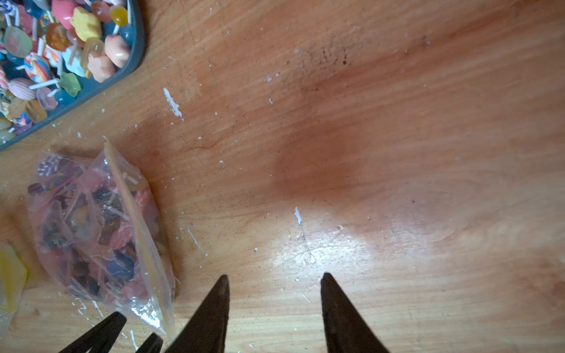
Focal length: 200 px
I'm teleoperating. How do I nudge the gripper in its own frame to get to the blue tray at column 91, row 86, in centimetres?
left by 18.7 / up by 7.1 / forward by 14.8
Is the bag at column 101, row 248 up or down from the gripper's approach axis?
down
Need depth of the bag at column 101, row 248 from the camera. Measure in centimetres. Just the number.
19.6
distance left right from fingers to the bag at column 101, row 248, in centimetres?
left by 17.6
